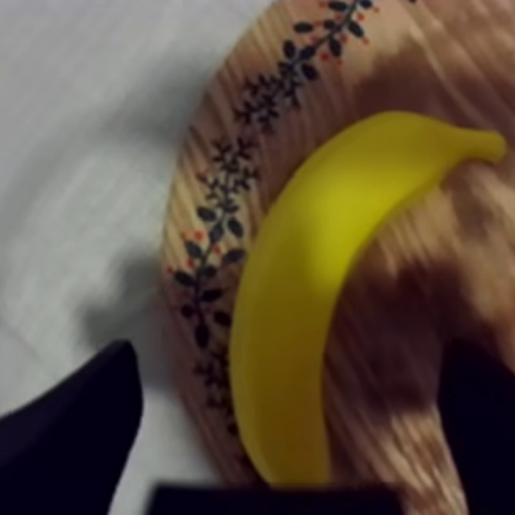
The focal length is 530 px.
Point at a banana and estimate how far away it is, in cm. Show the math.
Pixel: (384, 162)
Edges: (245, 446), (421, 116)
Apparent size = √((421 − 245)² + (446 − 116)²) = 374 px
Physical size ≈ 12.3 cm
Depth = focal length × physical size / apparent size = 530 × 12.3 / 374 = 17.4 cm
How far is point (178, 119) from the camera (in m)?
0.198
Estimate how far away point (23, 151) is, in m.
0.202
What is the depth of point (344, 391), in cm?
19.3
